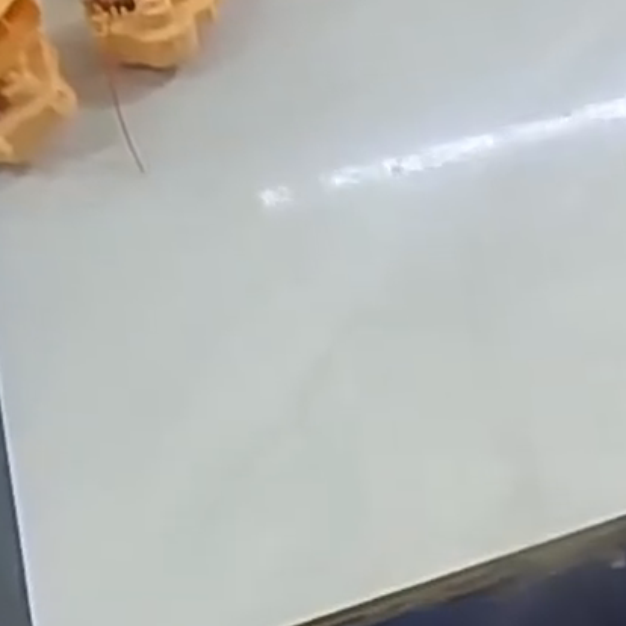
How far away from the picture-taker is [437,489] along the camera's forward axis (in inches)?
16.89

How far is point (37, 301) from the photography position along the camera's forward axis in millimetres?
488

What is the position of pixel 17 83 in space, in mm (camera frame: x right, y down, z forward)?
(-134, -104, 494)

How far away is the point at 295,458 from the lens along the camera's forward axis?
1.417ft

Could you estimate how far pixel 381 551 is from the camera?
41.8 centimetres

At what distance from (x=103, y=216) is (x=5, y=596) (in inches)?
6.71

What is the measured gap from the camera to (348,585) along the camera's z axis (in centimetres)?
41.3

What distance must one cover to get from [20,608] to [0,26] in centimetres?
24.9

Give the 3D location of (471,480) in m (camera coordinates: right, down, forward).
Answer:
(0.062, 0.065, 0.431)

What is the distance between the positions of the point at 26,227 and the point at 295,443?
0.170 m

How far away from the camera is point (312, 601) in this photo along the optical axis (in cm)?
41.1

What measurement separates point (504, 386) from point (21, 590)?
8.01 inches

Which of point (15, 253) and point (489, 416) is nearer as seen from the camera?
point (489, 416)

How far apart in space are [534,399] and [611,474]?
0.042 m

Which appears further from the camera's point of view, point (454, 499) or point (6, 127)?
point (6, 127)

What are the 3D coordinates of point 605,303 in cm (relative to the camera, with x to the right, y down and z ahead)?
(12.9, -0.4, 47.4)

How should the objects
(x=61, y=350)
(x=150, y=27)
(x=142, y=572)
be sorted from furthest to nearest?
1. (x=150, y=27)
2. (x=61, y=350)
3. (x=142, y=572)

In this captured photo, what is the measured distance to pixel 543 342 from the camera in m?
0.465

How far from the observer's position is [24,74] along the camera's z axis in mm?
496

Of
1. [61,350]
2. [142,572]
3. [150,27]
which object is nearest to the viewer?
[142,572]

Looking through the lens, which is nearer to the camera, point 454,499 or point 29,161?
point 454,499

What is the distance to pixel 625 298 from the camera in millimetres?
474

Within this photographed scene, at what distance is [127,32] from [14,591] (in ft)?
0.865
